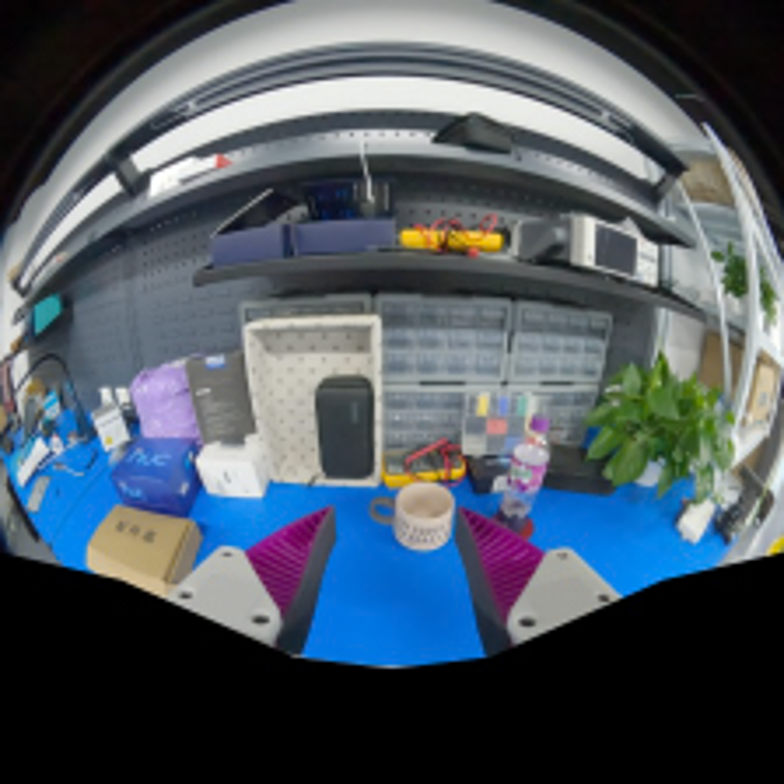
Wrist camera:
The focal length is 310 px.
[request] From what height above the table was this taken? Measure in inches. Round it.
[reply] 17in
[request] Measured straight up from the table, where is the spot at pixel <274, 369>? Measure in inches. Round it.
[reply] 9in
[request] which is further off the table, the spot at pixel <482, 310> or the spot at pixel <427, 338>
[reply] the spot at pixel <482, 310>
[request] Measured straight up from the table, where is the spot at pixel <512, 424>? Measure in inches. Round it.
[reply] 5in
